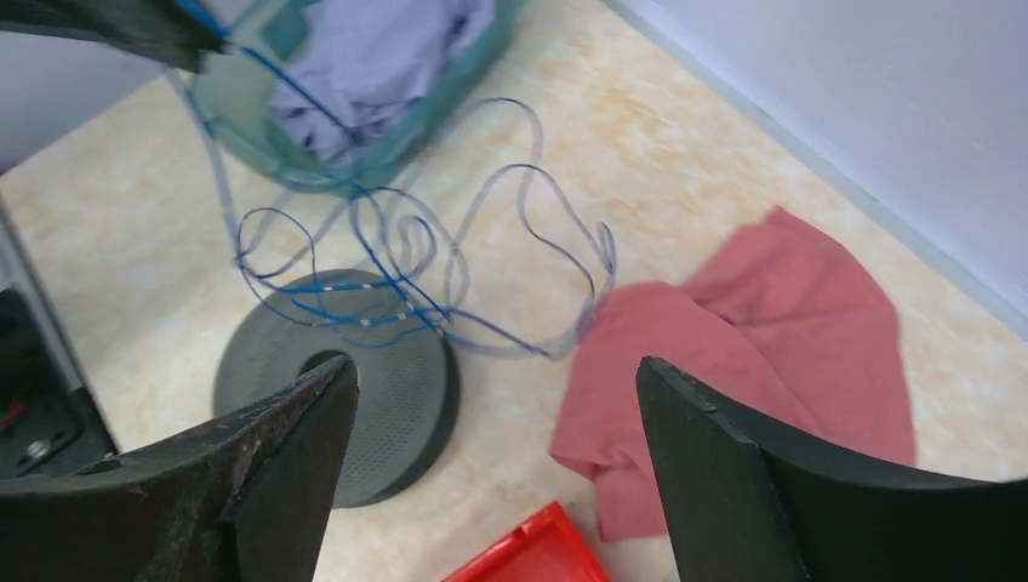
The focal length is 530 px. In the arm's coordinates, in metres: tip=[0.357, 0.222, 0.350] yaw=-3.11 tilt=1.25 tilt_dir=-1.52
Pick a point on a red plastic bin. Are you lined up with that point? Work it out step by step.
Red plastic bin: pixel (544, 552)
Going straight down, the gripper lands at: (529, 460)
Gap right in the picture ≈ 0.011 m
Gap up in the picture ≈ -0.072 m
Picture right, in the arm's axes = (cos(yaw), sin(yaw)) = (cos(-3.11), sin(-3.11)) = (-1.000, -0.032)
Picture up, in the arm's axes = (-sin(yaw), cos(yaw)) = (0.032, -1.000)
Move = gap right * picture right + gap up * picture up = 0.011 * (-1.000, -0.032) + (-0.072) * (0.032, -1.000) = (-0.013, 0.072) m
Goal = tip + move = (0.357, 0.222) + (-0.013, 0.072) = (0.344, 0.294) m
Length of the move = sqrt((-0.013)^2 + 0.072^2) = 0.073 m
Lined up (within 0.02 m)? 0.073 >= 0.02, so no
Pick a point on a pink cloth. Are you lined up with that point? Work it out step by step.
Pink cloth: pixel (776, 326)
Going straight down, the gripper lands at: (529, 460)
Gap right in the picture ≈ 0.216 m
Gap up in the picture ≈ 0.106 m
Picture right, in the arm's axes = (cos(yaw), sin(yaw)) = (cos(-3.11), sin(-3.11)) = (-1.000, -0.032)
Picture up, in the arm's axes = (-sin(yaw), cos(yaw)) = (0.032, -1.000)
Move = gap right * picture right + gap up * picture up = 0.216 * (-1.000, -0.032) + 0.106 * (0.032, -1.000) = (-0.213, -0.113) m
Goal = tip + move = (0.357, 0.222) + (-0.213, -0.113) = (0.144, 0.109) m
Length of the move = sqrt((-0.213)^2 + (-0.113)^2) = 0.241 m
Lined up (within 0.02 m)? 0.241 >= 0.02, so no
